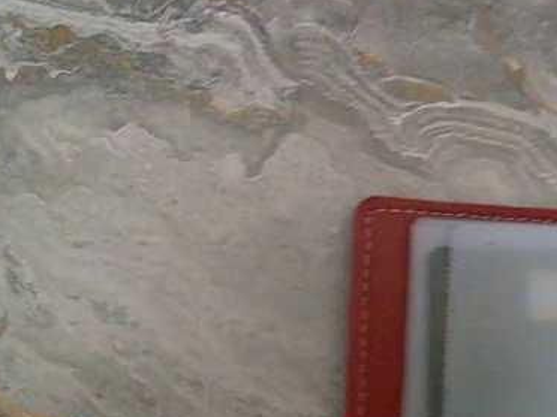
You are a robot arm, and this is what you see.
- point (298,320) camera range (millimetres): 131
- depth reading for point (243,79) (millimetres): 136
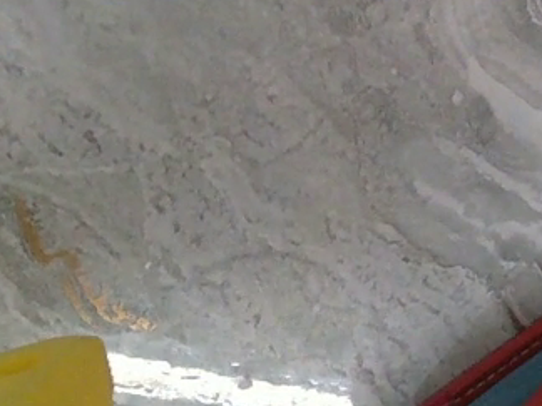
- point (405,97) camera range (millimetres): 126
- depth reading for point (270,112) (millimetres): 121
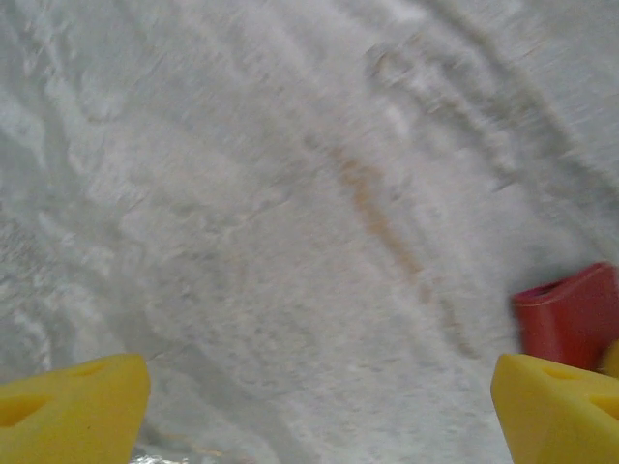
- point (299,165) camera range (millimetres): 172
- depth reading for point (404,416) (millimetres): 174
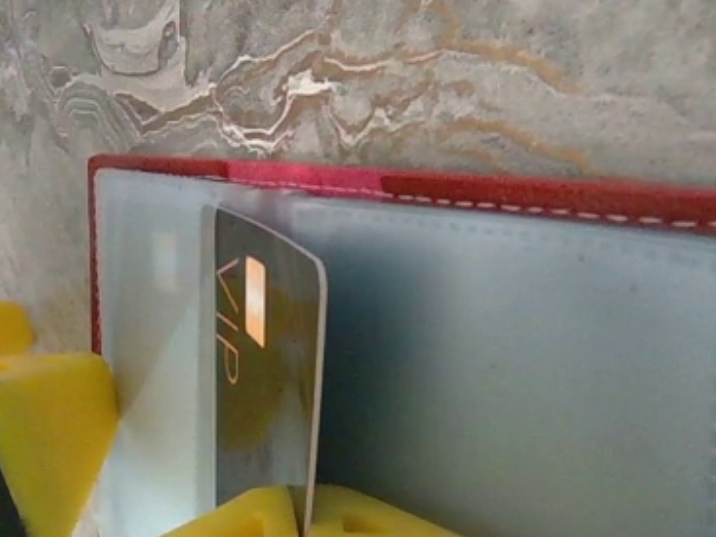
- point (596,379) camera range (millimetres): 72
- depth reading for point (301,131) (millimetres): 110
